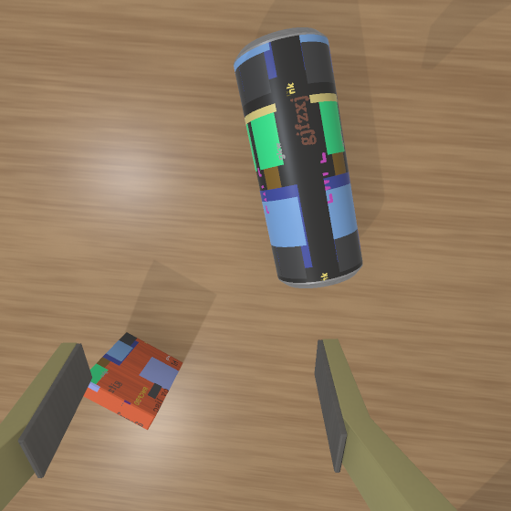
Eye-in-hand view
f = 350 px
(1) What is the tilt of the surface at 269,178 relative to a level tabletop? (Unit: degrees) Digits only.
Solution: 46
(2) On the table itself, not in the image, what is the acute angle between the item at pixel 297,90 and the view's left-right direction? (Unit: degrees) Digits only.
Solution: 78
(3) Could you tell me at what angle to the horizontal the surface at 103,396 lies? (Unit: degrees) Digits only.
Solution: 1
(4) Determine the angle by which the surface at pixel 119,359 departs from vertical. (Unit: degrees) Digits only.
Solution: 0
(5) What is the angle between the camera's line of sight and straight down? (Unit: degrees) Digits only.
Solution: 14
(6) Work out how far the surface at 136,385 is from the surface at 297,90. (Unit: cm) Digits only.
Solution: 19.9
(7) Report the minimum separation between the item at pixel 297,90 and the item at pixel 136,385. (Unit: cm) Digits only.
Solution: 10.6
